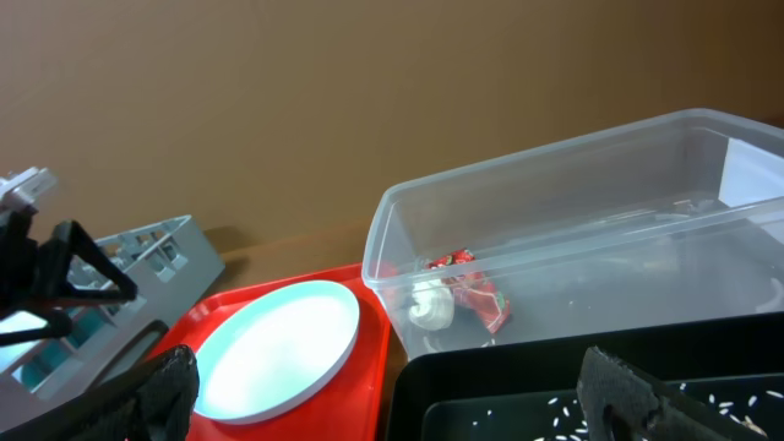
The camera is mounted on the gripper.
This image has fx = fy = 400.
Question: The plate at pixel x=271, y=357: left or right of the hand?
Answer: Left, that's it.

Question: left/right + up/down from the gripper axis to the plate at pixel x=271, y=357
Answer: It's 121 millimetres left and 226 millimetres down in the gripper's frame.

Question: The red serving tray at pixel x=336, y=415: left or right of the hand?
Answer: Left, that's it.

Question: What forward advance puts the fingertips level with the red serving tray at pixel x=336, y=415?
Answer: 150 millimetres more.

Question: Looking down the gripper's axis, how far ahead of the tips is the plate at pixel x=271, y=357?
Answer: Around 238 millimetres forward.

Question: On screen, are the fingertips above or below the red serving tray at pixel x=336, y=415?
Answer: In the camera image, the fingertips are above the red serving tray at pixel x=336, y=415.

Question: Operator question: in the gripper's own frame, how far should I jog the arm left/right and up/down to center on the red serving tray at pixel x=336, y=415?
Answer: It's 43 millimetres left and 203 millimetres down.

